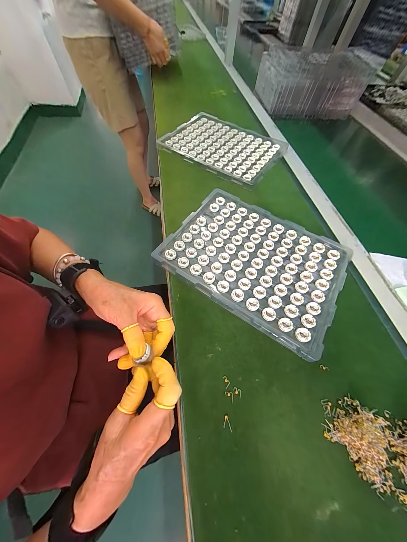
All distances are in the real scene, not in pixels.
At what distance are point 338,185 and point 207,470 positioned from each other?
1.609 meters

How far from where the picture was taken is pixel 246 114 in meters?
0.730

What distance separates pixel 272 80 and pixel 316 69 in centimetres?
14.6

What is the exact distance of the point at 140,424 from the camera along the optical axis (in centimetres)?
16.7

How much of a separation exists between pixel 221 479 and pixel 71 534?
15.8 cm

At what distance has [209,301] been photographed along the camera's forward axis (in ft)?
1.085

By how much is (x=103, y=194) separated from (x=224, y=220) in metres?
1.481

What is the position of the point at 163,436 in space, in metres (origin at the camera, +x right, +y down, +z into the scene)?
(-0.040, 0.167, 0.178)

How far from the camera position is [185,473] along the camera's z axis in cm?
22.6

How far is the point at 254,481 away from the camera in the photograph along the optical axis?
0.222 metres

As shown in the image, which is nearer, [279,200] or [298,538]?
[298,538]

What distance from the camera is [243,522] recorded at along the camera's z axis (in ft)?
0.681

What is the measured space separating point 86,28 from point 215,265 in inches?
45.41

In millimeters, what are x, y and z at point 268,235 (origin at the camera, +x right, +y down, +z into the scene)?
(146, -80, 399)

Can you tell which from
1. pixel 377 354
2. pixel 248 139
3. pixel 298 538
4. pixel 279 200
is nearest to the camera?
pixel 298 538

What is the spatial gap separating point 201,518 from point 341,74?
116.7 cm

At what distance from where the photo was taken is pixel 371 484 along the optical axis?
0.222m

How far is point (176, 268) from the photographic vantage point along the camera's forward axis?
34.6 cm

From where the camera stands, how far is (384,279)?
0.369 m

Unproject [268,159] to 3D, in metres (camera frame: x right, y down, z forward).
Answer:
(0.198, -0.340, 0.536)

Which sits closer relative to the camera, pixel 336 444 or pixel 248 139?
pixel 336 444

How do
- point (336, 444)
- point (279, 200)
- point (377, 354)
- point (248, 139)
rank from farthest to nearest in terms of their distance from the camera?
point (248, 139) → point (279, 200) → point (377, 354) → point (336, 444)

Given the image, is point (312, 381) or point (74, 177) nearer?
point (312, 381)
